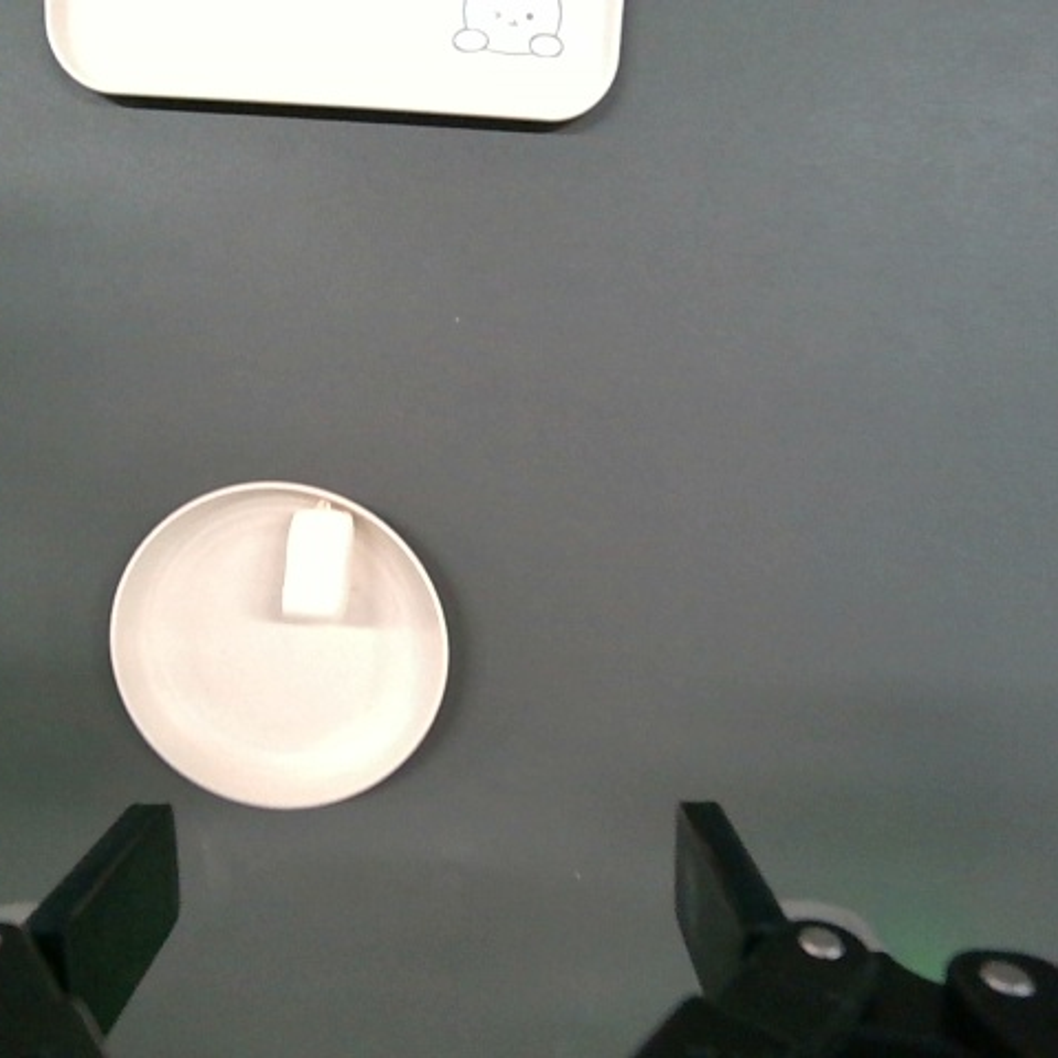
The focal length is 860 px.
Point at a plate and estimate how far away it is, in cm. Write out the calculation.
Position in the image: (281, 710)
Edges: (111, 645), (446, 645)
Apparent span = 446 - 111 = 335 px
Real span ~ 19.8 cm
Distance from the camera = focal length * real span / apparent span = 860 * 19.8 / 335 = 50.8 cm
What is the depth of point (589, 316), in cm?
48.7
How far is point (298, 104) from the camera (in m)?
0.464
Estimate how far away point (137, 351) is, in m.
0.490
